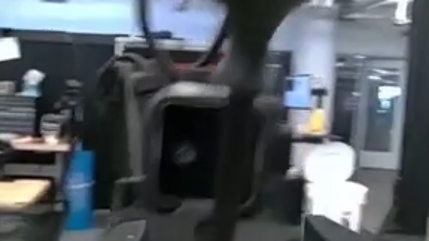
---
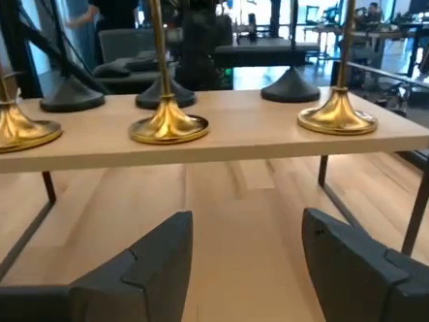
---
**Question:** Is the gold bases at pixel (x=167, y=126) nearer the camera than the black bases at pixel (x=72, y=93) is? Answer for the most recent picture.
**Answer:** yes

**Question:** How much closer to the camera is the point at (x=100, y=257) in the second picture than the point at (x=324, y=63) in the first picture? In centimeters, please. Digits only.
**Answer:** 450

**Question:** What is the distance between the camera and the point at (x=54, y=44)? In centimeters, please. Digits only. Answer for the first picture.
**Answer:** 474

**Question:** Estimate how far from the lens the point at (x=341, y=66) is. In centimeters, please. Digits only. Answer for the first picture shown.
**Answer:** 491

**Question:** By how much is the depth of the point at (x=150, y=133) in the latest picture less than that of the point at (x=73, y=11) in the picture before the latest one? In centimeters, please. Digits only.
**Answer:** 469

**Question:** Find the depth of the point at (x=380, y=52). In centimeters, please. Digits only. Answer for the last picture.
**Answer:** 473

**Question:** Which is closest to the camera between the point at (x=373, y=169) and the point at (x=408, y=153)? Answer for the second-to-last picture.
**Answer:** point at (x=408, y=153)

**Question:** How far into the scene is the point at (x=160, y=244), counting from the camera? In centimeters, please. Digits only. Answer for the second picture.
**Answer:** 8

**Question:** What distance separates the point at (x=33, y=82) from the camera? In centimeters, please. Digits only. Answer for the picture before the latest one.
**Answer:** 460

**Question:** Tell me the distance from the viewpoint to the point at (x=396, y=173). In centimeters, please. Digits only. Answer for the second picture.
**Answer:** 49

